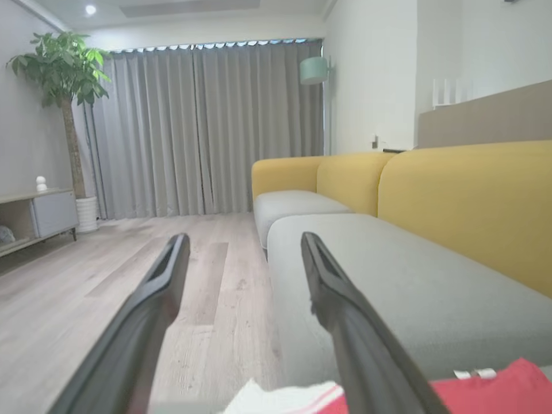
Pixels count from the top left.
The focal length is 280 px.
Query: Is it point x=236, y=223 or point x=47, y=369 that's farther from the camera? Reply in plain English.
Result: Checking point x=236, y=223 against point x=47, y=369, the farther from the camera turns out to be point x=236, y=223.
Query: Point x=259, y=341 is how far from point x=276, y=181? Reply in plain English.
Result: The estimated distance from point x=259, y=341 to point x=276, y=181 is 1.91 metres.
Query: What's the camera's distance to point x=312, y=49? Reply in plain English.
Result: The z-distance from the camera to point x=312, y=49 is 3.47 metres.
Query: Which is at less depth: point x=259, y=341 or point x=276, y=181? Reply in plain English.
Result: The nearer to the camera, of point x=259, y=341 and point x=276, y=181, is point x=259, y=341.
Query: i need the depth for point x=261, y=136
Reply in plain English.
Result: The depth of point x=261, y=136 is 3.51 metres.
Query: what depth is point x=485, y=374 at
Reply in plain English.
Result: The camera is separated from point x=485, y=374 by 0.37 metres.
